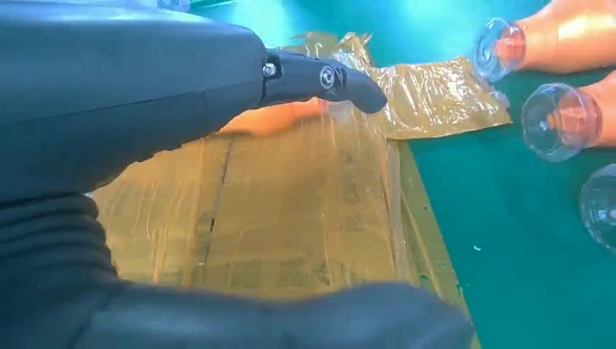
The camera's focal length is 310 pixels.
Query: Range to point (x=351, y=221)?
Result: about 240 millimetres
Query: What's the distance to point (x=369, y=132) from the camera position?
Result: about 290 millimetres
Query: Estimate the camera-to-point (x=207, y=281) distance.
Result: about 234 millimetres
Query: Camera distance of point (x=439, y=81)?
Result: about 314 millimetres
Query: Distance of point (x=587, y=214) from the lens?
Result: about 210 millimetres
